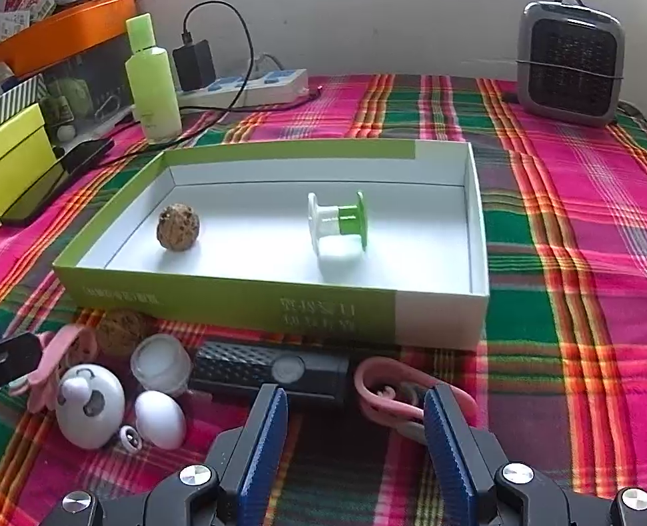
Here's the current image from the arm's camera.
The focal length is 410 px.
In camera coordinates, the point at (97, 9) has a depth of 0.48 m.
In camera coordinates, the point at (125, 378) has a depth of 0.19 m.
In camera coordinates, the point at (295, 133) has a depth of 0.38 m.
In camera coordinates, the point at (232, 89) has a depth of 0.49 m.
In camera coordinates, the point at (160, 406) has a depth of 0.15 m.
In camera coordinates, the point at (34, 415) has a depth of 0.17 m.
